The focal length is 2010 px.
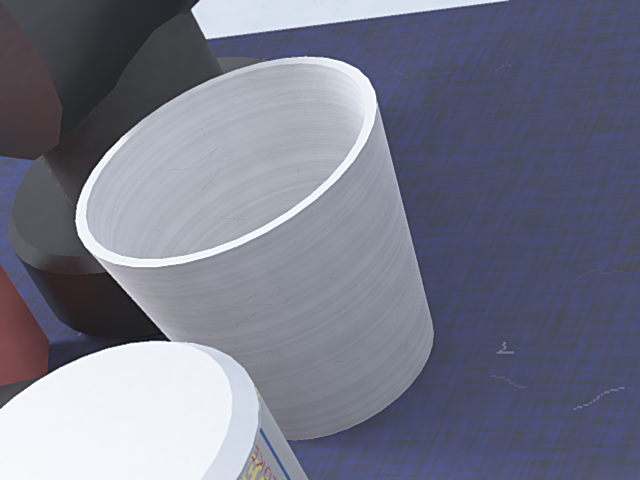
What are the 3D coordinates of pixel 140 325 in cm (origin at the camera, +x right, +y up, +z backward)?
(-5.6, -2.7, -62.5)

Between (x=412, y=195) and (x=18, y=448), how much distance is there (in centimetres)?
24.4

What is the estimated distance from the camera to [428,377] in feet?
1.846

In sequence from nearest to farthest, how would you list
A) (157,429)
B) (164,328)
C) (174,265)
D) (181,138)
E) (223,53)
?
(157,429), (174,265), (164,328), (181,138), (223,53)

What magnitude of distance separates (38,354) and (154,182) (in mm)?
90

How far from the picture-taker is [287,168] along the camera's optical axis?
58.8 cm

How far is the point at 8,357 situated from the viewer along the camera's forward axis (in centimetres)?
61.0

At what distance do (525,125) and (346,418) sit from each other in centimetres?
13.4

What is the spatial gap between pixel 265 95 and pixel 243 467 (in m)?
0.206

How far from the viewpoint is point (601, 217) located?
58.8 cm

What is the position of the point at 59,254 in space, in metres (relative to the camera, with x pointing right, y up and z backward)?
(-0.081, -0.004, -0.624)

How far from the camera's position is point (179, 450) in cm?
39.6

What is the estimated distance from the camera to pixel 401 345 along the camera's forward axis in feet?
1.819

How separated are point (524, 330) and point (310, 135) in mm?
83

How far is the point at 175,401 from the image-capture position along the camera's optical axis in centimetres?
40.9

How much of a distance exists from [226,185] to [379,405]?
8.2 centimetres

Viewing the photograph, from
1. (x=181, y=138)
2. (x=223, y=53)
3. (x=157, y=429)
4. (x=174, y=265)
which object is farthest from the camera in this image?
(x=223, y=53)

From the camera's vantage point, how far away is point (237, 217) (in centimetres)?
59.3

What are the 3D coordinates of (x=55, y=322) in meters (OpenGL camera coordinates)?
(-0.087, -0.027, -0.662)

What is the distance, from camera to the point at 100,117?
1.987 feet

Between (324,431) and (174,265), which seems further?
(324,431)

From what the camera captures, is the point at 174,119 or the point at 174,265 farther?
the point at 174,119

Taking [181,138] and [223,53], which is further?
[223,53]
